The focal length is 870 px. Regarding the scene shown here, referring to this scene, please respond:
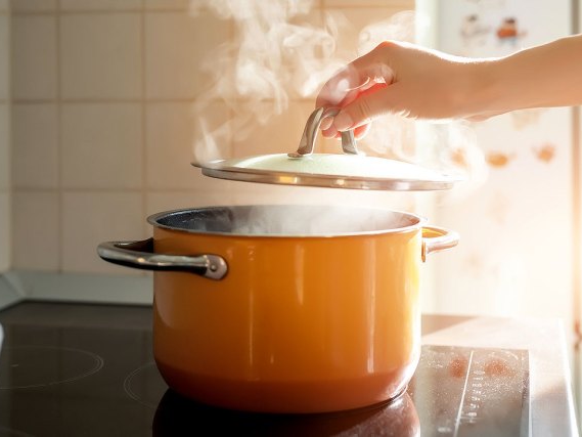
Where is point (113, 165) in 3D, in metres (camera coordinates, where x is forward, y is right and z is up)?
(1.36, -0.28, 0.08)

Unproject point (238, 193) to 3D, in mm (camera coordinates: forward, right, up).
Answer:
(1330, -80, 38)

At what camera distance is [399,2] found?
4.09ft

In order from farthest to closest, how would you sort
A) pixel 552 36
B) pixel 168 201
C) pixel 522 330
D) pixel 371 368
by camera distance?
1. pixel 552 36
2. pixel 168 201
3. pixel 522 330
4. pixel 371 368

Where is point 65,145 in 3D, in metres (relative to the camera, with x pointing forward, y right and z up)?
(1.37, -0.36, 0.12)

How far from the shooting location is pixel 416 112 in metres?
0.91

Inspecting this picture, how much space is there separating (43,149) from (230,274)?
2.41 ft

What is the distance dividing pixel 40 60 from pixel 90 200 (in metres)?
0.23

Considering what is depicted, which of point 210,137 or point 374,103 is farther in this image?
point 210,137

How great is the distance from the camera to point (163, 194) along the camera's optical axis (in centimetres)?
135

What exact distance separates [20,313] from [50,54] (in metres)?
0.41

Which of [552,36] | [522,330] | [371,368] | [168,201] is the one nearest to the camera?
[371,368]

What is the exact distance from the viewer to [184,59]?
132 centimetres

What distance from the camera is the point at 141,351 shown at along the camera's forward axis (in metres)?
1.04

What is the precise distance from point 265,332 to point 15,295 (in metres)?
0.74

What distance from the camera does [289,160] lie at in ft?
2.68

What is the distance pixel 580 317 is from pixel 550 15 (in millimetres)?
570

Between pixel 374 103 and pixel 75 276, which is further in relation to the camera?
pixel 75 276

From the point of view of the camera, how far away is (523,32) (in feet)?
5.28

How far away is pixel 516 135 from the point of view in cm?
164

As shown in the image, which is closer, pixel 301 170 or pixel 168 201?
pixel 301 170

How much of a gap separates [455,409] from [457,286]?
891mm

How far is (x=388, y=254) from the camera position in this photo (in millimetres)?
772
